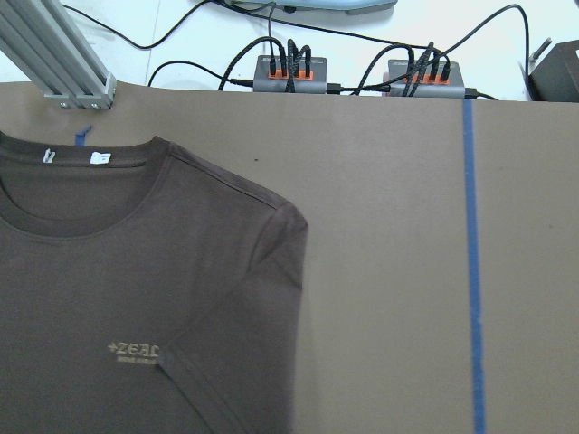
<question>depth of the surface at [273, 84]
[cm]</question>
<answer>approximately 53.0 centimetres</answer>
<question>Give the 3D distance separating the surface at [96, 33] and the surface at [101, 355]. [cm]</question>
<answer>approximately 46.3 centimetres</answer>
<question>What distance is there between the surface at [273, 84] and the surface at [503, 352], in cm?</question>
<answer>approximately 39.0 centimetres</answer>
